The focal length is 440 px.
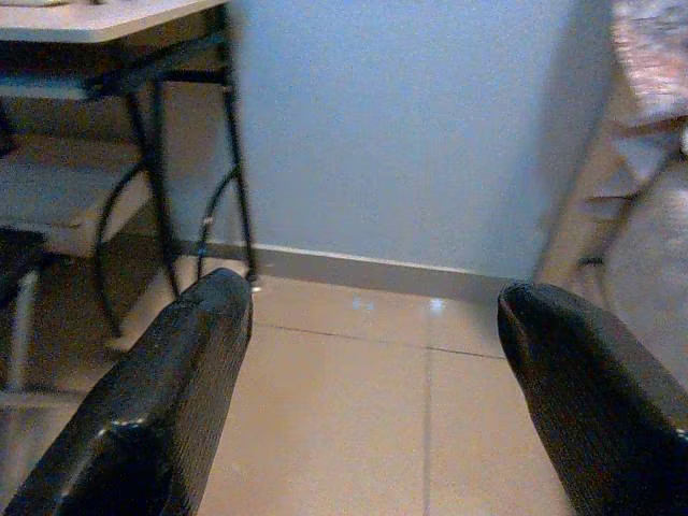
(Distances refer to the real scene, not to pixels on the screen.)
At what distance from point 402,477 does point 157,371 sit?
0.831 metres

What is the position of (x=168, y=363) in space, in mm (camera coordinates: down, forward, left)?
(16, 64, 26)

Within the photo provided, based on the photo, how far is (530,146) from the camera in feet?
2.822

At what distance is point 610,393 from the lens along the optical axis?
64 mm

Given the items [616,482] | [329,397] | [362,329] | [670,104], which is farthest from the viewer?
[362,329]

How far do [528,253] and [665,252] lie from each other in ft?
1.334

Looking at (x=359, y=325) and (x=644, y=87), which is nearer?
(x=644, y=87)

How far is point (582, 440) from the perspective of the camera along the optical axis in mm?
70

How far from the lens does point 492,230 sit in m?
0.984

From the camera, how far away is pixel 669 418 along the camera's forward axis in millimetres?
57

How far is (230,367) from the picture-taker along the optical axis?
3.35 inches

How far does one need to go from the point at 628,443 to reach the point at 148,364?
0.227ft

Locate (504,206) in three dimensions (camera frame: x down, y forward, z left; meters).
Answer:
(-0.101, 0.943, -0.351)

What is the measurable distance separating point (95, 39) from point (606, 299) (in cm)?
81.7

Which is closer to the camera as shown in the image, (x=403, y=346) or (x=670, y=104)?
(x=670, y=104)

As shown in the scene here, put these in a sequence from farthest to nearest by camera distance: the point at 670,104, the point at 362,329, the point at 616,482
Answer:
the point at 362,329 > the point at 670,104 > the point at 616,482

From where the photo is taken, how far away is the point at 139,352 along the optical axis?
6.7cm

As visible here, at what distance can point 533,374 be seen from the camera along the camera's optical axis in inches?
3.38

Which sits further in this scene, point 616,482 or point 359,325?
point 359,325

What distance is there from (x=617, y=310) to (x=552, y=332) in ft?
2.428

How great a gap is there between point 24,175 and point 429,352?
0.957 m

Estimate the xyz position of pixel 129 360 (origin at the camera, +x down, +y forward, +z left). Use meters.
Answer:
(0.016, 0.066, 0.032)

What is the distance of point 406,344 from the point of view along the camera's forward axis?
3.291 ft
